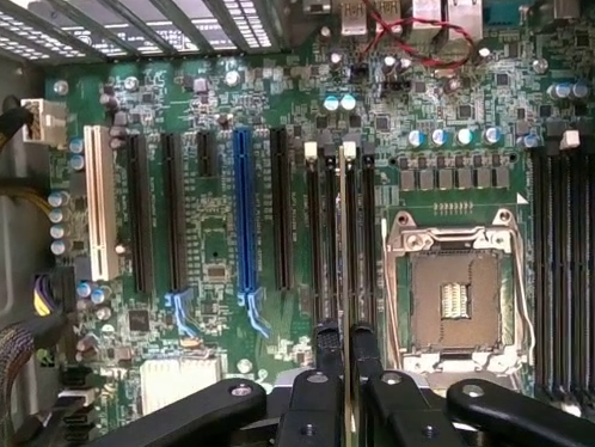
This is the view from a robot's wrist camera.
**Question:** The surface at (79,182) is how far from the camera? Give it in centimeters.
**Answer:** 27.0 cm

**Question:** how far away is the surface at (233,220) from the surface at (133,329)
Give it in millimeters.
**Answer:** 87 mm

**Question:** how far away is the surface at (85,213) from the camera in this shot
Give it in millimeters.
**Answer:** 273 mm

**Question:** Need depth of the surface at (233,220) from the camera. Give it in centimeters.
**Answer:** 26.9 cm

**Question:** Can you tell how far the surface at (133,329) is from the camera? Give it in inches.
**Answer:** 10.9 in

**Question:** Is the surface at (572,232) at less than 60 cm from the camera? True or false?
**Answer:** true

